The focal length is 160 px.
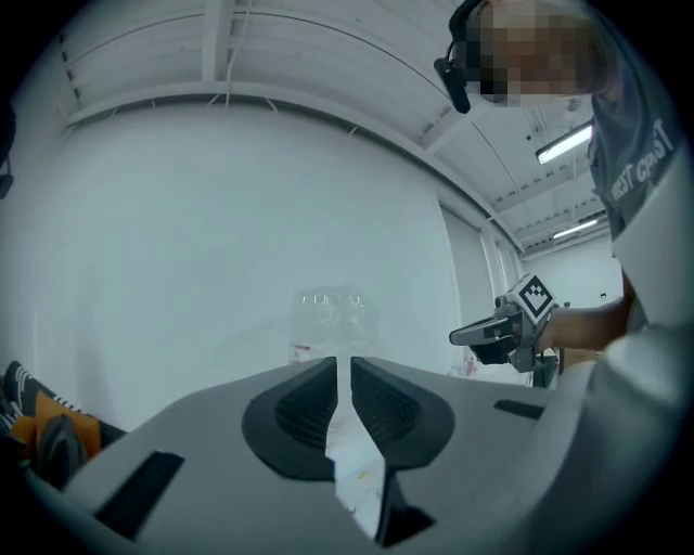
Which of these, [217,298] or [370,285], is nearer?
[217,298]

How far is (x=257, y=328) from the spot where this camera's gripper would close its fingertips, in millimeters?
594

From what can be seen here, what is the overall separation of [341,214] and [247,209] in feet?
1.543

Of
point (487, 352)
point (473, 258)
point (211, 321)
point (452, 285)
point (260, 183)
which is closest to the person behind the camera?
point (487, 352)

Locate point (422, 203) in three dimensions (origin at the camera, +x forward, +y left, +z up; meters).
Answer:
(1.249, -0.656, 0.631)

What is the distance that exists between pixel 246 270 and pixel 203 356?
1.214 ft

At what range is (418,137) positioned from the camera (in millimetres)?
1156

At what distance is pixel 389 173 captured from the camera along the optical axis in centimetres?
115.9

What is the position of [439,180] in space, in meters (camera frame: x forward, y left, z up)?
(1.565, -1.084, 1.112)

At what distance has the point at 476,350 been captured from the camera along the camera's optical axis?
9.10 inches

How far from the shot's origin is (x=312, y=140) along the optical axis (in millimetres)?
916

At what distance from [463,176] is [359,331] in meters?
2.172

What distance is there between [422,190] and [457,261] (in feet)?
2.599

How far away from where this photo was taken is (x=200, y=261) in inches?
20.37

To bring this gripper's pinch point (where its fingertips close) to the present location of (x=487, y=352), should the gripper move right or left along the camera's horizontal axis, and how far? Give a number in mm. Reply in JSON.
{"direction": "right", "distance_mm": 249}

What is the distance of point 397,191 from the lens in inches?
44.68

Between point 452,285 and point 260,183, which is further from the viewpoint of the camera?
point 452,285

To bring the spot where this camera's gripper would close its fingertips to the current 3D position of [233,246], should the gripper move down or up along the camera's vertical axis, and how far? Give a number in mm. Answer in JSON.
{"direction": "up", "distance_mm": 179}

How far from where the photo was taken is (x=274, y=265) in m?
0.654

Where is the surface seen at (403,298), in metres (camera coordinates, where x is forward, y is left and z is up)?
(0.900, -0.335, -0.124)

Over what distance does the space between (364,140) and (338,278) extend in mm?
1268

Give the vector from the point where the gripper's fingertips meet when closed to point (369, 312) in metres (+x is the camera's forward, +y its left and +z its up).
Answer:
(0.362, -0.062, -0.052)

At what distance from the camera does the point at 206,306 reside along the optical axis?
499 mm

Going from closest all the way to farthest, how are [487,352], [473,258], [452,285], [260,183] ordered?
[487,352]
[260,183]
[452,285]
[473,258]

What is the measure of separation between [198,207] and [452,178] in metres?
2.094

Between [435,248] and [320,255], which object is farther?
[435,248]

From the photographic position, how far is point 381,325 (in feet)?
2.621
